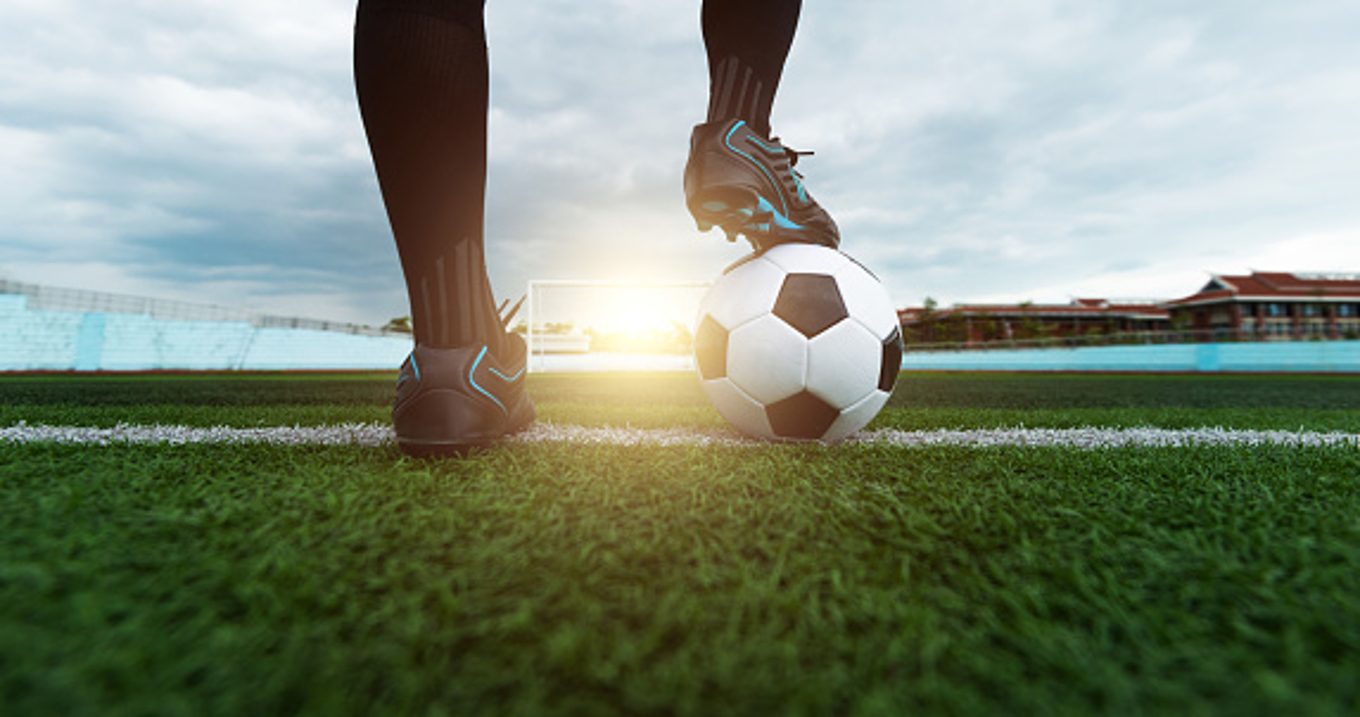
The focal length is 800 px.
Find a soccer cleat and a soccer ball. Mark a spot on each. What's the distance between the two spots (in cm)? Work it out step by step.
Soccer cleat: at (751, 188), depth ≈ 85.9 cm
Soccer ball: at (798, 345), depth ≈ 84.3 cm
Gap across the image ≈ 17.5 cm
Depth gap = 85.9 - 84.3 = 1.6 cm
Straight-line distance = sqrt(gap across the image^2 + depth gap^2) = sqrt(17.5^2 + 1.6^2) = 17.6 cm
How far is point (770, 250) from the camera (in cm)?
91.1
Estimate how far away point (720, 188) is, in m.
0.851
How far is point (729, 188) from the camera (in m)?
0.852
